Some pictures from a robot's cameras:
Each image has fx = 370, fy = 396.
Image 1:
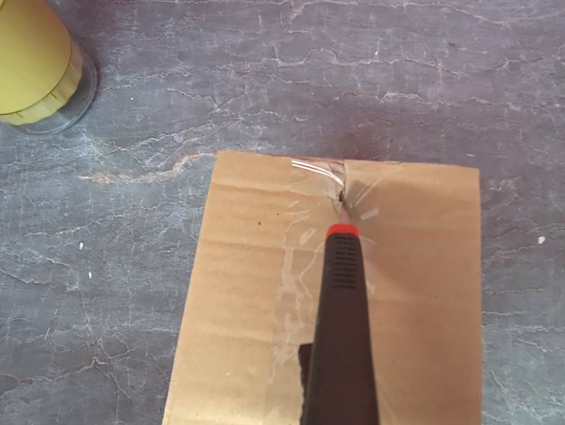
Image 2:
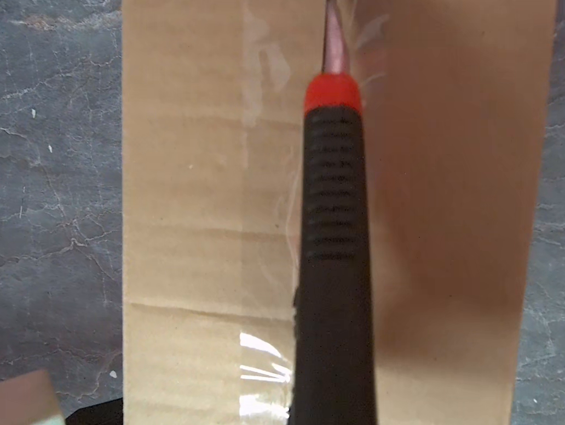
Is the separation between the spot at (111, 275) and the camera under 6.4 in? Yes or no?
no
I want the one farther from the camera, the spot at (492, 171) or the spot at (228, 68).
the spot at (228, 68)
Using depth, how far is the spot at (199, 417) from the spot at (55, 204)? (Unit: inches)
10.7 in
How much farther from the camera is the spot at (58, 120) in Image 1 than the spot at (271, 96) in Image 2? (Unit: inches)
11.5 in
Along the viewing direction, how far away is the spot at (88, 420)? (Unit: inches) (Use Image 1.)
12.8 in
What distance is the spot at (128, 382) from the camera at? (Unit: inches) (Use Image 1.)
13.0 in
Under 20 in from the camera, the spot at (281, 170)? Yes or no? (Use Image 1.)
yes
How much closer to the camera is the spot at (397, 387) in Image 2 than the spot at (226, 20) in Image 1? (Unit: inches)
13.0 in
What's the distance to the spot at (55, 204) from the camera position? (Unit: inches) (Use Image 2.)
13.3 in
